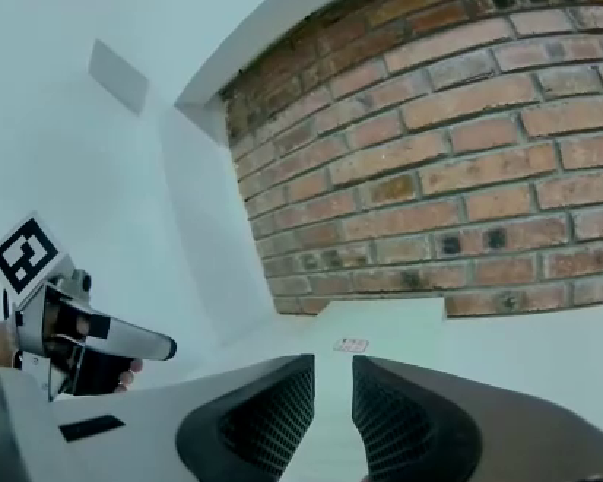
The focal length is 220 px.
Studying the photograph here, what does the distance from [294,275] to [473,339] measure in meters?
0.430

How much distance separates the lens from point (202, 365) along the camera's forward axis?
488 mm

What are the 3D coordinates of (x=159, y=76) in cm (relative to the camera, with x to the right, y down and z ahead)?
(-40.5, -44.3, 48.9)

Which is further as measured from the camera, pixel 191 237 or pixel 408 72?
pixel 191 237

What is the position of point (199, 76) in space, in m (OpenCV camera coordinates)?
(-0.259, -0.390, 0.452)

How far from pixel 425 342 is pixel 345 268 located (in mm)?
252

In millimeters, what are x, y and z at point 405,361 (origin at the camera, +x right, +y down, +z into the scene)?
(119, 145, 223)

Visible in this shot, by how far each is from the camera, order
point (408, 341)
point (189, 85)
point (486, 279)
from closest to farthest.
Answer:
point (408, 341) < point (486, 279) < point (189, 85)

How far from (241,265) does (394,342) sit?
0.464 meters

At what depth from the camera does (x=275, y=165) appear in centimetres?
53.6

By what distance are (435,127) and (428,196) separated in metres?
0.119

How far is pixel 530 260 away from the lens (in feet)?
0.795

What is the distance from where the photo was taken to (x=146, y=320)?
452mm

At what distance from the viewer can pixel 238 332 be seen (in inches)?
22.81

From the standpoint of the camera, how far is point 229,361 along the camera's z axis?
1.550 feet

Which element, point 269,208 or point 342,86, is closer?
point 342,86

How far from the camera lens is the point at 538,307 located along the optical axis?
24.0cm

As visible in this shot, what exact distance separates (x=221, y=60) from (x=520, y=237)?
2.276 ft

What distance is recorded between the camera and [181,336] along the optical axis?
0.487 metres

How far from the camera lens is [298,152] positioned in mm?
486

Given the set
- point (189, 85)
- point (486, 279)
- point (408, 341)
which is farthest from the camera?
point (189, 85)

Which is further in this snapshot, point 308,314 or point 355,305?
point 308,314

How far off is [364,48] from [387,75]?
8.0 centimetres
